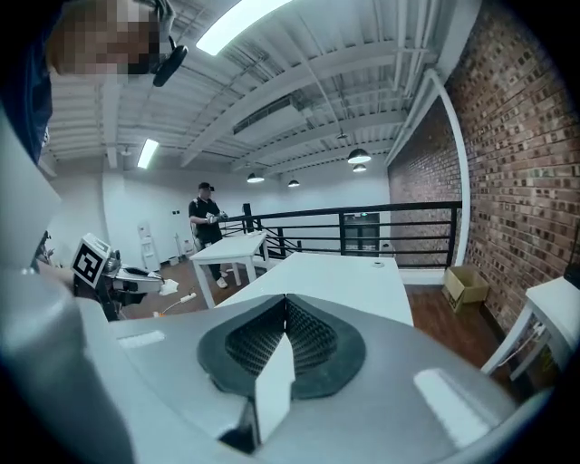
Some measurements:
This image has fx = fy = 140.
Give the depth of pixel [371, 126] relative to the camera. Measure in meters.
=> I'd estimate 2.260 m.
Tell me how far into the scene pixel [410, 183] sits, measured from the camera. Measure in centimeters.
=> About 254.9 cm from the camera.
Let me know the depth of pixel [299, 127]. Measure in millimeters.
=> It's roughly 2815 mm from the lens.
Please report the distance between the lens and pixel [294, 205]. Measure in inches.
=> About 260.9 in.
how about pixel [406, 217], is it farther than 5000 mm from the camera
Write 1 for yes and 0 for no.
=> 0
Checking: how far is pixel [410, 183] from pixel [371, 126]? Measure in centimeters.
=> About 161.9 cm.
